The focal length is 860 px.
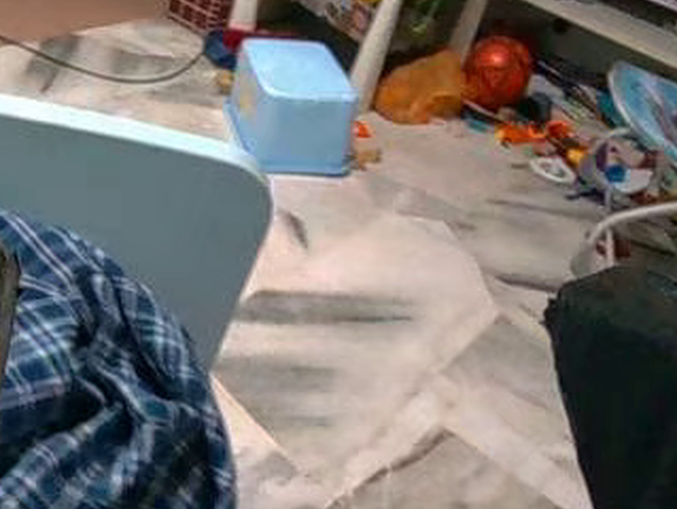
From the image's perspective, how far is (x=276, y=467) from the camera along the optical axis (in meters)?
1.077

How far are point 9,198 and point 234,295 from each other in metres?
0.147

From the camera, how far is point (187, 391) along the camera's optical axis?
0.349 m

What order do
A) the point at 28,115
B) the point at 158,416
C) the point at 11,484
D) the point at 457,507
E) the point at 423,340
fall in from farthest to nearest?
1. the point at 423,340
2. the point at 457,507
3. the point at 28,115
4. the point at 158,416
5. the point at 11,484

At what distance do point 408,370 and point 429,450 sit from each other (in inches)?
5.93

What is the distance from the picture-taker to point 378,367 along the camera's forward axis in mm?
1283

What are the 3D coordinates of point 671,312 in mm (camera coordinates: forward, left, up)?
(85, -31, -6)

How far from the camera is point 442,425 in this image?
1229 mm

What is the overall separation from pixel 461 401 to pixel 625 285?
3.970ft

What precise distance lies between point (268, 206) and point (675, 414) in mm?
433

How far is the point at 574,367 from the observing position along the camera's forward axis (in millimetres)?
99

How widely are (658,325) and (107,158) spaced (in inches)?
17.27

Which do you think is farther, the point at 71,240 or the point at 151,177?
the point at 151,177

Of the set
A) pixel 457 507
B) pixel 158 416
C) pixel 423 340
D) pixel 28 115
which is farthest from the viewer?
pixel 423 340

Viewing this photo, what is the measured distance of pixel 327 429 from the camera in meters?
1.156

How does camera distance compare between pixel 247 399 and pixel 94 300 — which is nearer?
pixel 94 300

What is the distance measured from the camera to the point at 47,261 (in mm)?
359

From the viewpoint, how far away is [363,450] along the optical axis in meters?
1.145

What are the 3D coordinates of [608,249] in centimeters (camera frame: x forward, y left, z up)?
(165.4, -48.6, 0.8)

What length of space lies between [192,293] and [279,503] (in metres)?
0.581

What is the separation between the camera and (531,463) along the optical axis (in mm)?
1220

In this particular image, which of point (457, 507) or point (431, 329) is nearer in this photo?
point (457, 507)

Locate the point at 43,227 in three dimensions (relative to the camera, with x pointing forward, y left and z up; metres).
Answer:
(0.383, 0.135, 0.012)
